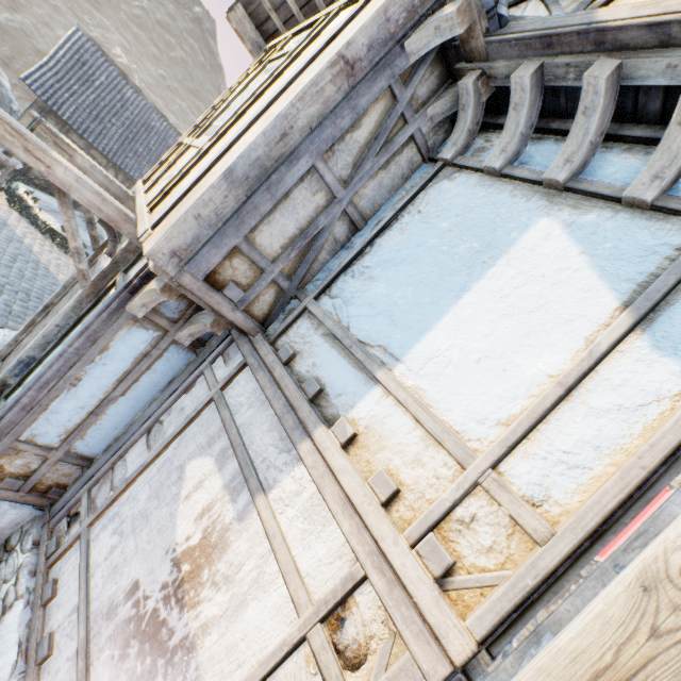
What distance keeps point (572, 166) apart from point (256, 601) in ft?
11.1

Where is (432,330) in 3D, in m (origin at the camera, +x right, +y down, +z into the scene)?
(0.63, -0.07, 2.32)

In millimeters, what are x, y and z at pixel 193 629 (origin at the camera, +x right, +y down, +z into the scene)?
(-938, 1839, 2168)

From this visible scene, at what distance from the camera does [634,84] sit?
6.61 ft

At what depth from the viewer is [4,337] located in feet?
16.9

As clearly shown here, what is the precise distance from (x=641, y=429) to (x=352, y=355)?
5.43ft

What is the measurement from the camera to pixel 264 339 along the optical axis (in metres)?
3.14

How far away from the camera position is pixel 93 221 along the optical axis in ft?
15.0

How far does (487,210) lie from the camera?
8.44 feet

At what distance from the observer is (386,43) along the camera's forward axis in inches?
104

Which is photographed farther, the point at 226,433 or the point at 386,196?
the point at 386,196

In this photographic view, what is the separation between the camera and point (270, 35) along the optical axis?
5.62 metres

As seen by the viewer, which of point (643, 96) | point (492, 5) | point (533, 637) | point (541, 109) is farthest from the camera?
point (533, 637)

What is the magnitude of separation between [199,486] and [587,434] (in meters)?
2.67

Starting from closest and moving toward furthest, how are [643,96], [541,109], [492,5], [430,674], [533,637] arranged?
[430,674], [643,96], [492,5], [541,109], [533,637]

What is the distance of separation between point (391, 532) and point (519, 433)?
841 millimetres

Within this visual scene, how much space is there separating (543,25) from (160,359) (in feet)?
13.7

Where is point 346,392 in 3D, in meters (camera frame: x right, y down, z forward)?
(0.04, 0.37, 2.44)

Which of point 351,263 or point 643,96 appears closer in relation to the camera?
point 643,96

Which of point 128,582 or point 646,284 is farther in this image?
point 128,582

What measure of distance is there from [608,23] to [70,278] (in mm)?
6020

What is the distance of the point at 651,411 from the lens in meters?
1.53

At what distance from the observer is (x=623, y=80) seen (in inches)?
80.4
